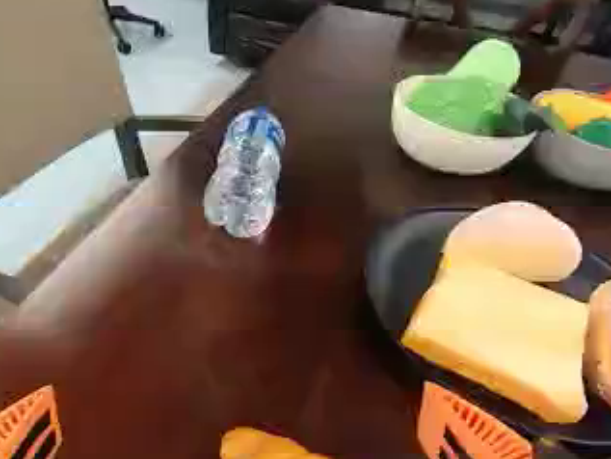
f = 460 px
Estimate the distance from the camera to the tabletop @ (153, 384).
about 28.9 cm

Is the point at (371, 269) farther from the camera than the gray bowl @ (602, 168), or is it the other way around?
the gray bowl @ (602, 168)

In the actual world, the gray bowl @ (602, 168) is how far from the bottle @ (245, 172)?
about 40.0 cm

